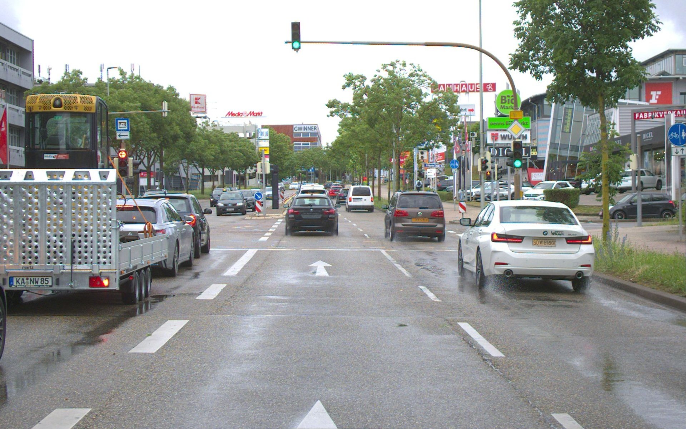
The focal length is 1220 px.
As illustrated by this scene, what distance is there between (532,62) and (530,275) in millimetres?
8719

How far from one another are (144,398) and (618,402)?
3.55m

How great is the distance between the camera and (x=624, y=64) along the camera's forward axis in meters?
24.6

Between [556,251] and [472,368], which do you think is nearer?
[472,368]

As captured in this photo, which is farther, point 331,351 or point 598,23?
point 598,23

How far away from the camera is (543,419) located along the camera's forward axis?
8.33 meters

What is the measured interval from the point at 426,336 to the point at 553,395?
3.96m

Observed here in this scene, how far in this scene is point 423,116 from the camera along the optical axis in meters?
79.8

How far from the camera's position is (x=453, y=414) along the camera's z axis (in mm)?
8675

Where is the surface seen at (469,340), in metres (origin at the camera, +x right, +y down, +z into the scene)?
(1.35, 1.36, 12.86)

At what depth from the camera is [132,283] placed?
49.1ft

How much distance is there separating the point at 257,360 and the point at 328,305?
5755mm

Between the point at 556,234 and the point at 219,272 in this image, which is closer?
the point at 556,234

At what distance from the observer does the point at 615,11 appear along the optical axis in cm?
2442

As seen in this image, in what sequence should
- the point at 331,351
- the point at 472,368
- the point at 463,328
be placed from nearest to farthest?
the point at 472,368
the point at 331,351
the point at 463,328

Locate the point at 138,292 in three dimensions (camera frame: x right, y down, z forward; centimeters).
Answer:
(-246, 99, 1493)

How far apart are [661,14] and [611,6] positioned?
1.14 meters

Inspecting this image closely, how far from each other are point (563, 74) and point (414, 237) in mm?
12353

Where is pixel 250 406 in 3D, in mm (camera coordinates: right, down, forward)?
(-651, 1404, 8829)

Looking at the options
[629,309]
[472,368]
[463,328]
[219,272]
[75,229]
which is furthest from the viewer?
[219,272]

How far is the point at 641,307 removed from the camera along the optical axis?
1723 cm

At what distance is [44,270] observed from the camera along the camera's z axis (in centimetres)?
1484

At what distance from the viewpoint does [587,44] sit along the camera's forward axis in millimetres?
24577
